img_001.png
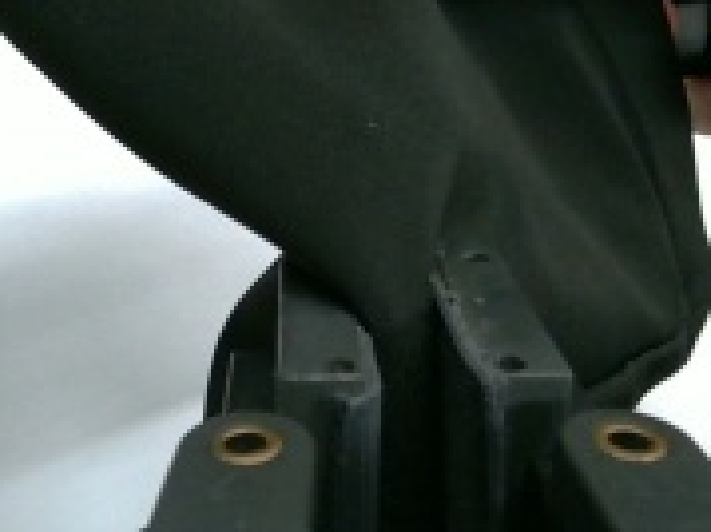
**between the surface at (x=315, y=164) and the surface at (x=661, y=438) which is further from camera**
The surface at (x=315, y=164)

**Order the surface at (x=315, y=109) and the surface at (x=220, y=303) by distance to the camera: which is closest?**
The surface at (x=315, y=109)

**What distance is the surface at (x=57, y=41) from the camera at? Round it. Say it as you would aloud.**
Nine centimetres

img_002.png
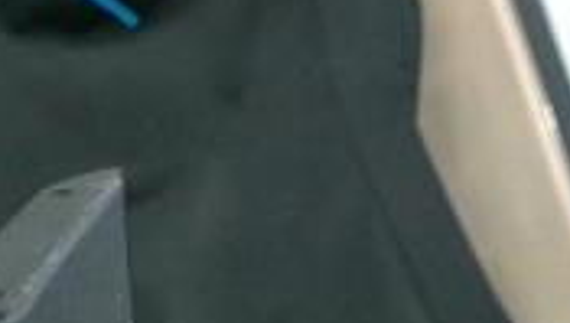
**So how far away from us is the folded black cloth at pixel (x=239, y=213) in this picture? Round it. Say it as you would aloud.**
Twenty-two centimetres

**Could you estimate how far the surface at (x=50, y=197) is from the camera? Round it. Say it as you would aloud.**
Nine centimetres

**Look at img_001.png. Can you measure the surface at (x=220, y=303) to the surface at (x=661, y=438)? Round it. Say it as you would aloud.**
Twenty-seven centimetres

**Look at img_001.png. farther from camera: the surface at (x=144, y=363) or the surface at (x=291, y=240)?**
The surface at (x=144, y=363)

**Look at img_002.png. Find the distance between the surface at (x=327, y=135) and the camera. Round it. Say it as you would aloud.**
Twenty-three centimetres

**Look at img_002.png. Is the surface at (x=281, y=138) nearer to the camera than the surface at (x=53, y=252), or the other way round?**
The surface at (x=53, y=252)

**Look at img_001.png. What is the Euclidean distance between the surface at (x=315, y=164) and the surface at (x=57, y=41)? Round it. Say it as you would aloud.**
Three centimetres

